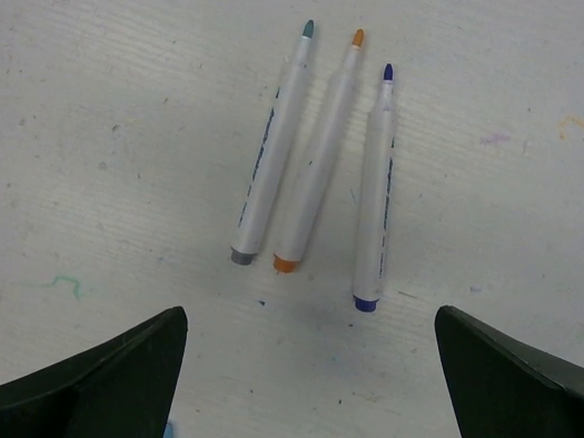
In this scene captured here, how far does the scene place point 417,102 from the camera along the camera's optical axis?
0.196 meters

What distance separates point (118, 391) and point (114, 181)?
0.133m

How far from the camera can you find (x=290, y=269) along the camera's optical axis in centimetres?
20.4

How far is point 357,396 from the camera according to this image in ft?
0.720

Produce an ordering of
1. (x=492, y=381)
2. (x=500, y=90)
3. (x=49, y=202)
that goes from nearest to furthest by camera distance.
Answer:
(x=492, y=381) < (x=500, y=90) < (x=49, y=202)

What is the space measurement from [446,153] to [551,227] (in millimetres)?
62

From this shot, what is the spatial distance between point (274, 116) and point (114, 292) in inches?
4.65

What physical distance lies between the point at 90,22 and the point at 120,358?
0.537ft

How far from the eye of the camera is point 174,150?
0.681 ft

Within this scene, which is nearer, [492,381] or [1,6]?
[492,381]

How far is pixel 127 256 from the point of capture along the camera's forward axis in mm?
217

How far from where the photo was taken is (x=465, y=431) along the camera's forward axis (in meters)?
0.114

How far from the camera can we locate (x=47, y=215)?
217mm

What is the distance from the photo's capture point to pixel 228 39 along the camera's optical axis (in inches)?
7.81

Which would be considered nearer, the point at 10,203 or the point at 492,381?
the point at 492,381

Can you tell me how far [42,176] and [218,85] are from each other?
9.5cm

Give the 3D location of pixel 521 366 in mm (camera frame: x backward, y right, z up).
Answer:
(-88, 48, -31)

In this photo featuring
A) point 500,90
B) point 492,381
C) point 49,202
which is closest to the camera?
point 492,381

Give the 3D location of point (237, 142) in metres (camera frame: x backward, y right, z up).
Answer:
(-0.205, -0.025, 0.035)

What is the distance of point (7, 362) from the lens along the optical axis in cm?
23.0

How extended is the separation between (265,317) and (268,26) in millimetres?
136

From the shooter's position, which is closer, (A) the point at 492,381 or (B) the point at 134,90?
(A) the point at 492,381

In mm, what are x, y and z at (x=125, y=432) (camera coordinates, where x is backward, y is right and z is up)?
(-104, -40, -51)
